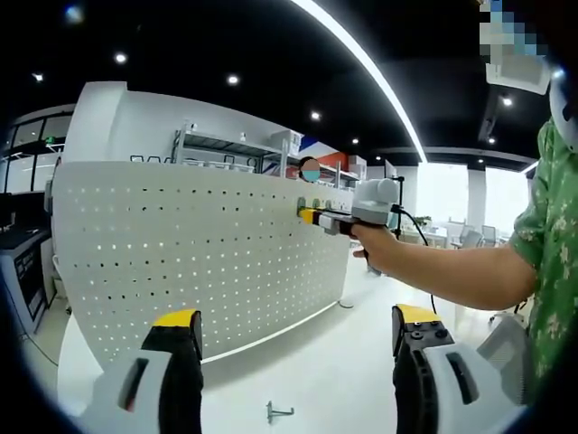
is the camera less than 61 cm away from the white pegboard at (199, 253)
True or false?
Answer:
true
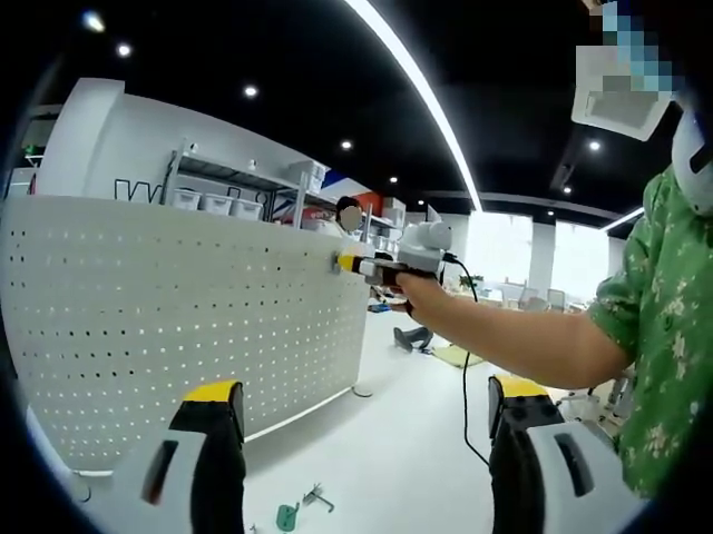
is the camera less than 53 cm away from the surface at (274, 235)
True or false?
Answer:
true
